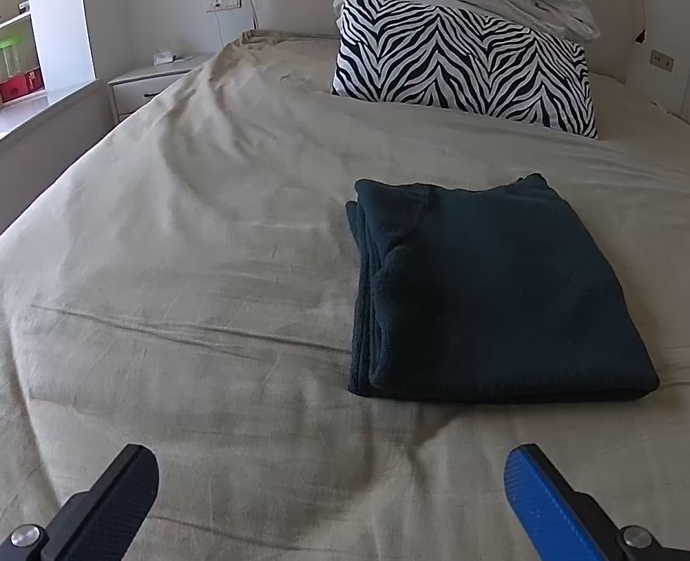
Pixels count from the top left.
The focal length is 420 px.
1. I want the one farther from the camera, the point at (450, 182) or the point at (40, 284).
point at (450, 182)
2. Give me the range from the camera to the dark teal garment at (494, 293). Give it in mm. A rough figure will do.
308
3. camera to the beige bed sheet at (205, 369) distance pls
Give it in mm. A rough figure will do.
274
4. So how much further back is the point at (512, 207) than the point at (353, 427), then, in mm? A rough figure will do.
143
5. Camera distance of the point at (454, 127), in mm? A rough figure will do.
699
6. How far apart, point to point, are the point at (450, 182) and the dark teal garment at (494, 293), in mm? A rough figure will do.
243
